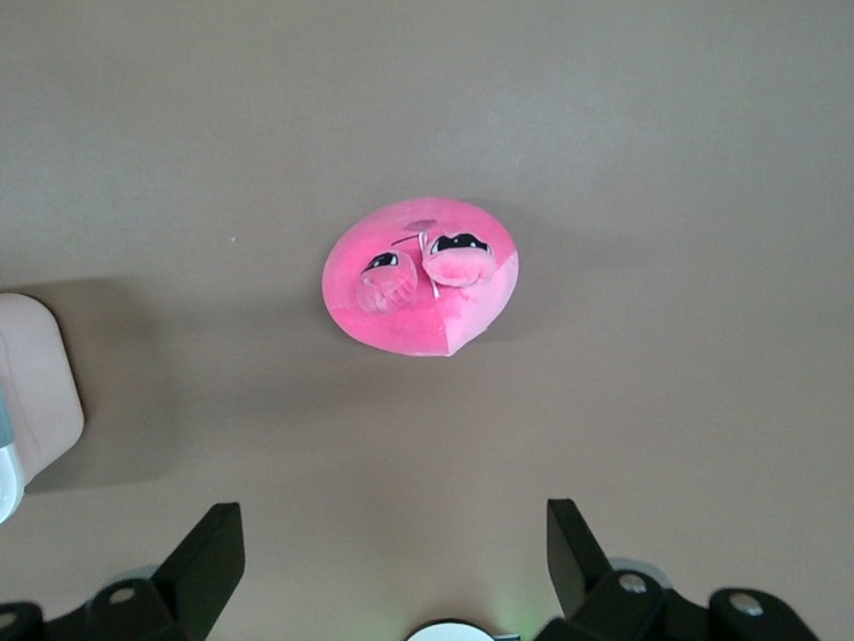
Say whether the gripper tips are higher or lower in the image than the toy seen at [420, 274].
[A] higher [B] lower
B
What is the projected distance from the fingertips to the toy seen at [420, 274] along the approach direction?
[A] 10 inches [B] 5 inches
A
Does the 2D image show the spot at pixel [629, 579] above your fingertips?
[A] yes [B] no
B
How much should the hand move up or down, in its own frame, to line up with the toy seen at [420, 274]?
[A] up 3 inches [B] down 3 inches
A
